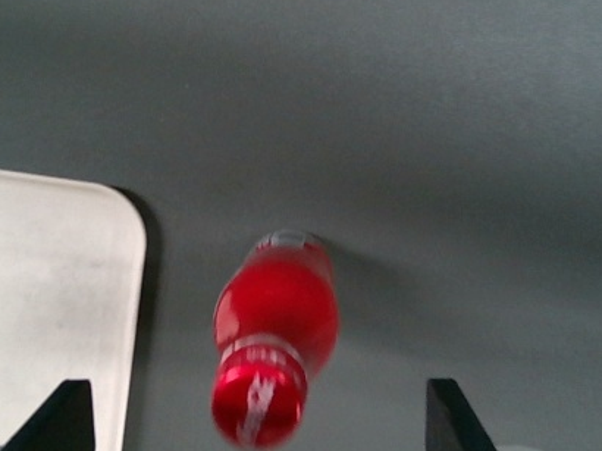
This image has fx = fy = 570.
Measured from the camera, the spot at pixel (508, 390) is 0.351 metres away.
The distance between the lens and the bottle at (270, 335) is 0.179 metres.
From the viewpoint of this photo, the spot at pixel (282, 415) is 0.168 metres away.
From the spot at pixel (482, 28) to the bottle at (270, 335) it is 0.238 metres.
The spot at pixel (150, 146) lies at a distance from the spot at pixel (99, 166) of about 0.033 metres.
